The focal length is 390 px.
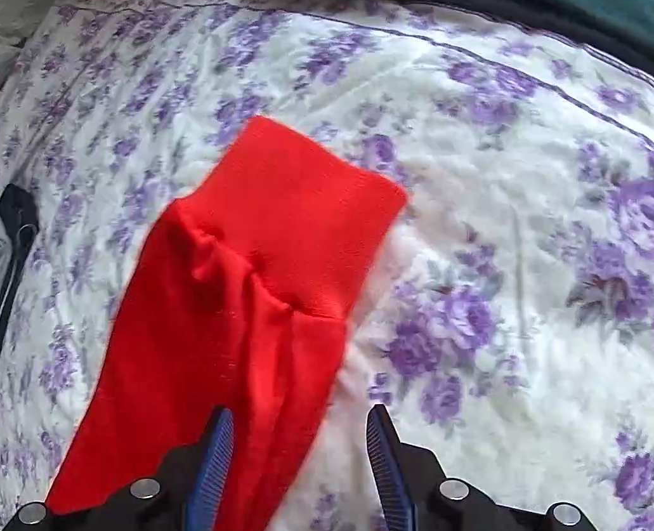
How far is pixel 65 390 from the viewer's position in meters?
0.256

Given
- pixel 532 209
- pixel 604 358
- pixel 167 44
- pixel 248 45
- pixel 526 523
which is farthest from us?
pixel 167 44

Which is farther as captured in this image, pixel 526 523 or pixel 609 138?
pixel 609 138

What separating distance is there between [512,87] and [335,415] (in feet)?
0.525

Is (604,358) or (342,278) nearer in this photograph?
(604,358)

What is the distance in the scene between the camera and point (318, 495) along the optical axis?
129 mm

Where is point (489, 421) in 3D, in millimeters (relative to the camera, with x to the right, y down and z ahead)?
(55, 50, 113)

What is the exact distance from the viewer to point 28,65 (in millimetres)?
465

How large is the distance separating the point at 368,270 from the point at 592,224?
8.9 cm

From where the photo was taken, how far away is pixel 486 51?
162 mm

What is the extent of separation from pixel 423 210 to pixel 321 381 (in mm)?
77

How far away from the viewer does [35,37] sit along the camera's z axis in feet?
1.492

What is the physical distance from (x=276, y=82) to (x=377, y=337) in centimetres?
17.3

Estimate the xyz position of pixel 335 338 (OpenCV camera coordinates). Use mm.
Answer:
(3, 27, 144)

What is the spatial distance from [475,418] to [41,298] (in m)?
0.415

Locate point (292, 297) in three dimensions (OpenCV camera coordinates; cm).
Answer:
(-1.4, 1.3, 15.4)

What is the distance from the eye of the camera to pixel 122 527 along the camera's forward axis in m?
0.053

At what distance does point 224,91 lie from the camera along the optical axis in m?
0.255

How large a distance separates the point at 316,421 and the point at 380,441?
48 millimetres

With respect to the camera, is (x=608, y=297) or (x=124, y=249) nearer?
(x=608, y=297)

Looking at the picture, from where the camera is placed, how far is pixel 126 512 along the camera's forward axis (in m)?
0.058

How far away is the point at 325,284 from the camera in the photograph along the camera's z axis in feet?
0.498

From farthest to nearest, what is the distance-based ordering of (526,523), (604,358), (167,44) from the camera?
(167,44) → (604,358) → (526,523)
